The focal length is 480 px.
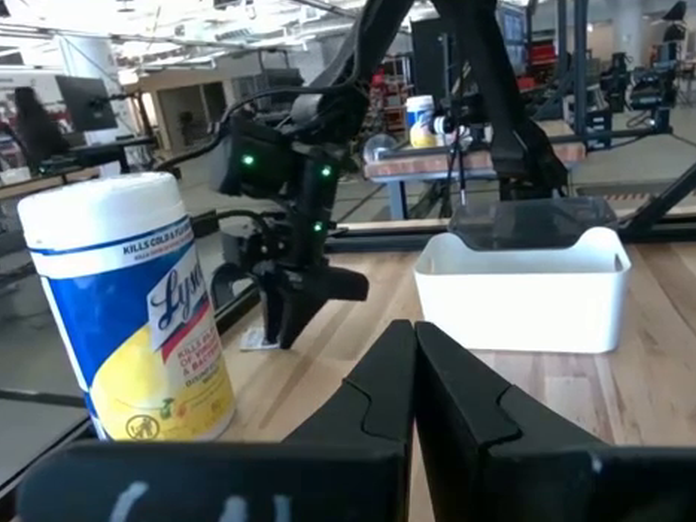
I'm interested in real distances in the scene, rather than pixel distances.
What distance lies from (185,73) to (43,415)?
3.509 m

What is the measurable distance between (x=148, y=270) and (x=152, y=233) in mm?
26

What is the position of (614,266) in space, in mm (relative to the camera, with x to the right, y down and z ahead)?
(266, 5, 464)

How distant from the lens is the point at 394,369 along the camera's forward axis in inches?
3.11

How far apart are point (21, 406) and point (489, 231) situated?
237.5cm

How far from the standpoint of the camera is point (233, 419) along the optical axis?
42.2 centimetres

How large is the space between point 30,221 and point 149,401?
0.480ft

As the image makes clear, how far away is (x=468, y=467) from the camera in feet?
0.215

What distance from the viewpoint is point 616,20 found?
11.813ft

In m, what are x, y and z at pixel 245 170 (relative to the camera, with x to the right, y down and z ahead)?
(-0.096, -0.085, 0.460)

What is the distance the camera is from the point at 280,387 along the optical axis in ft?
1.506

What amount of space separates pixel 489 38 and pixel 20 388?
2615mm

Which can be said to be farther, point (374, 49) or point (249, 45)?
point (249, 45)

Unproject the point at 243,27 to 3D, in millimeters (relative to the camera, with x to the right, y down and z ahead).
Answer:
(-976, -2194, 4596)

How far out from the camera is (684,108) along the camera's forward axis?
12.737 ft

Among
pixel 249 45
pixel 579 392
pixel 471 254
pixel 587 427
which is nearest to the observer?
pixel 587 427

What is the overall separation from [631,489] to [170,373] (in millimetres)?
365

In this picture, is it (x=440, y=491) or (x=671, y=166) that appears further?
(x=671, y=166)

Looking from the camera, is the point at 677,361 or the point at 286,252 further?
the point at 286,252

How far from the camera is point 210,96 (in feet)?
15.443

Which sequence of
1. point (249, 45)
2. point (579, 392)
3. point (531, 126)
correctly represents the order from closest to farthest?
point (579, 392)
point (531, 126)
point (249, 45)

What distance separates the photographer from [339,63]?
0.522 metres

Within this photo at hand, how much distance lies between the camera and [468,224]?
1.988ft
